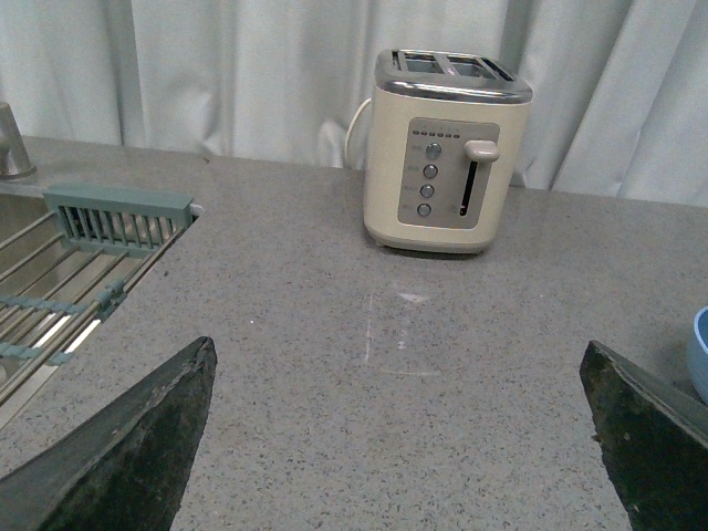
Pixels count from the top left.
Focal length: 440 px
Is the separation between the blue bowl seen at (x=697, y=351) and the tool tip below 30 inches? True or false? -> true
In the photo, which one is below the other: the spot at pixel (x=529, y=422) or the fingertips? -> the spot at pixel (x=529, y=422)
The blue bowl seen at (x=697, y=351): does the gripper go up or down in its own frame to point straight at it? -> down
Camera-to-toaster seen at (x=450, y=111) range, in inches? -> about 15.8 inches
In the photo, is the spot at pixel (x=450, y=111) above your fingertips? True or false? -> true
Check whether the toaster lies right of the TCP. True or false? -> true
